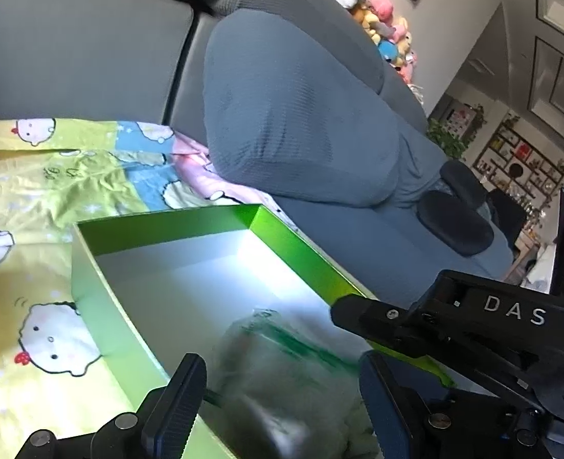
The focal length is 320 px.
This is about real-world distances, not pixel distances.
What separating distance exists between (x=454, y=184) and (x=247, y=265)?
1.32 meters

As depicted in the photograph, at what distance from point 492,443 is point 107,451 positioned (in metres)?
0.10

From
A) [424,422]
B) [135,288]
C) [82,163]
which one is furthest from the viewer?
[82,163]

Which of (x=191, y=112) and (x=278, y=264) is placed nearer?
(x=278, y=264)

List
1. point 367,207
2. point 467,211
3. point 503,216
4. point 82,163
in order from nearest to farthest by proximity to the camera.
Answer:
point 82,163
point 367,207
point 467,211
point 503,216

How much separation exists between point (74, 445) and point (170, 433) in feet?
0.10

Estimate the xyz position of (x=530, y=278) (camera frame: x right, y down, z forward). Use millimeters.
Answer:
(2214, 341, 2152)

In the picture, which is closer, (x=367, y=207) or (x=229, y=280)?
(x=229, y=280)

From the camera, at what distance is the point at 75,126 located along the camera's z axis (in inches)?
15.77

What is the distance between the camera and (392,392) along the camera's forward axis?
0.267 ft

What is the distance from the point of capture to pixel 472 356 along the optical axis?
8.6 centimetres

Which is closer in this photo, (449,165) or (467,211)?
(467,211)

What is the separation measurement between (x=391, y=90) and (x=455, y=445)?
1.19 metres

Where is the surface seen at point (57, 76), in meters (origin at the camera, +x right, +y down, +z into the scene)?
(-0.345, -0.257, 0.360)

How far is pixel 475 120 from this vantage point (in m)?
3.56

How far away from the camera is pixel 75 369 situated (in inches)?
6.22

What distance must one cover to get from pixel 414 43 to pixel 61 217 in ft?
5.28

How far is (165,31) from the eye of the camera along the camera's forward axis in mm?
468

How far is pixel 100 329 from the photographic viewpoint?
166mm

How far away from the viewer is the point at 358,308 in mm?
131

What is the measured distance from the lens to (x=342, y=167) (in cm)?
67.0

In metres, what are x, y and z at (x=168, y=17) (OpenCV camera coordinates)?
(-0.203, -0.397, 0.458)

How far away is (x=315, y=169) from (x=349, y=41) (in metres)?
0.45
